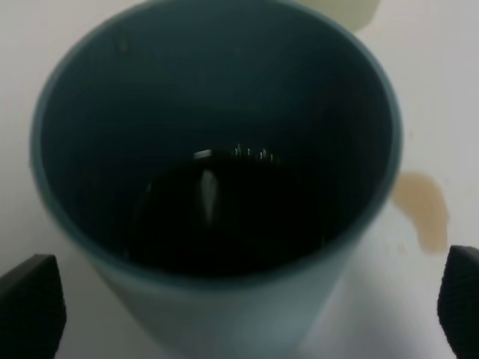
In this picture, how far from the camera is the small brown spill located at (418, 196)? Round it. 7 inches
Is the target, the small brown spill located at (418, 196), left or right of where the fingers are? Right
